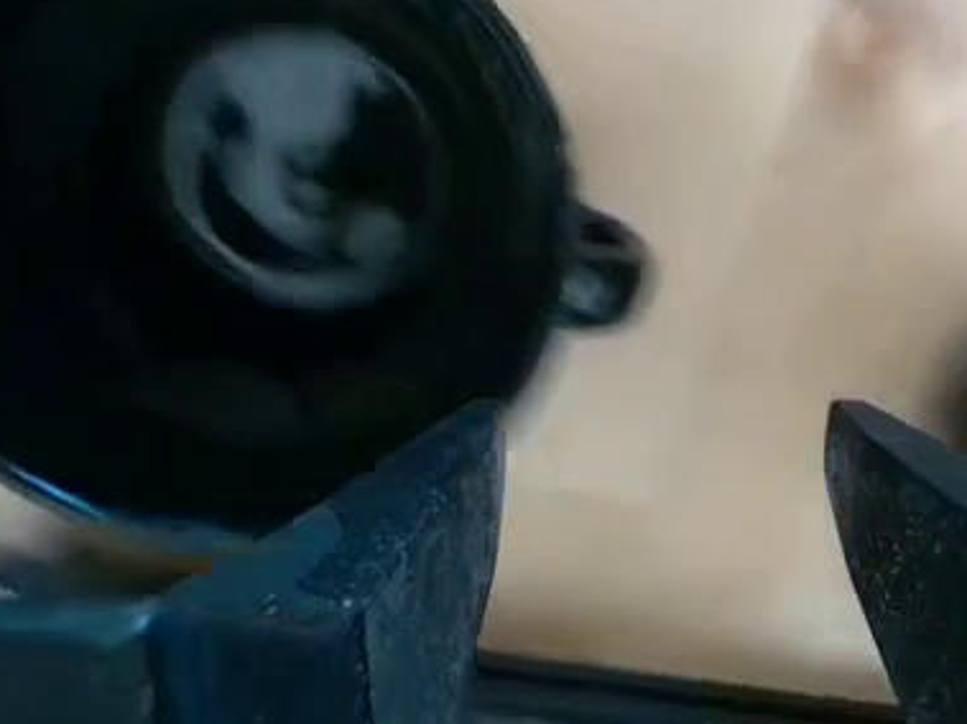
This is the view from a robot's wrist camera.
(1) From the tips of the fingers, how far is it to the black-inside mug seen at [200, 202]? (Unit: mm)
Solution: 141 mm
